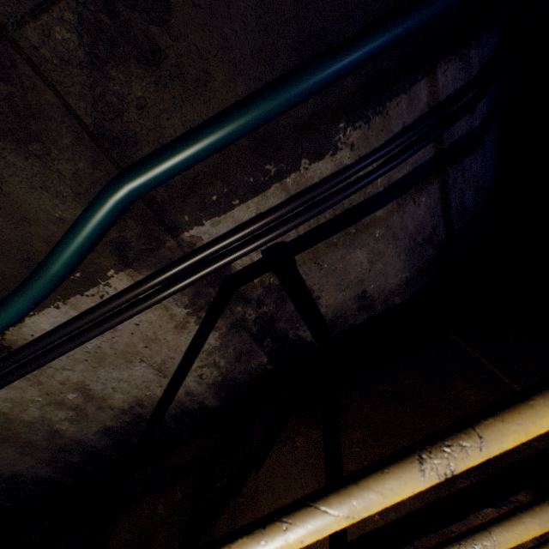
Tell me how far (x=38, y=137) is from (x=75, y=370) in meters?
1.45

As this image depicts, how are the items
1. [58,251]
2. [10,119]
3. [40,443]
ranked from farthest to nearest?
1. [40,443]
2. [58,251]
3. [10,119]

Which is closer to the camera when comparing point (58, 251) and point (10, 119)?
point (10, 119)

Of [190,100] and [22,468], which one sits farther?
[22,468]

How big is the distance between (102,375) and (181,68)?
6.35 feet

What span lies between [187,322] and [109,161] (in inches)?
40.8

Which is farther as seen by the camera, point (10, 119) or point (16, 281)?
point (16, 281)

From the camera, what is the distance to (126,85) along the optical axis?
1147 mm

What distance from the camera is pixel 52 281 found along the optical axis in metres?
1.39

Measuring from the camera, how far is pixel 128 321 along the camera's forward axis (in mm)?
1754

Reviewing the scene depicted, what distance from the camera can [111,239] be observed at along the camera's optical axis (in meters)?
1.48

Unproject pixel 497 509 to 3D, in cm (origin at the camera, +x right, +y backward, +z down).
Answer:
(91, -112, 96)

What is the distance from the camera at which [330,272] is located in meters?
1.88

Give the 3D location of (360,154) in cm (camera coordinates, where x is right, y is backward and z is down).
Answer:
(48, -152, -66)

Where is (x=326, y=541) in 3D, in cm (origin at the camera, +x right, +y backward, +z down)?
(24, -128, 124)

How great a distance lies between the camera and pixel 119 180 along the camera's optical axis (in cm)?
124

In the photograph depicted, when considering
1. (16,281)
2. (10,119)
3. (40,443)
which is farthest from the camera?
(40,443)

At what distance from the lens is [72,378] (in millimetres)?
1893

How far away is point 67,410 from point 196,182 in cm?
195

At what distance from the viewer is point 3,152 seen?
1174mm

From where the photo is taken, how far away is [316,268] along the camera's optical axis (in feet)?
6.04

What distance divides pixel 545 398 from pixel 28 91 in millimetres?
1741

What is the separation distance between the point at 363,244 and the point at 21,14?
6.05 feet
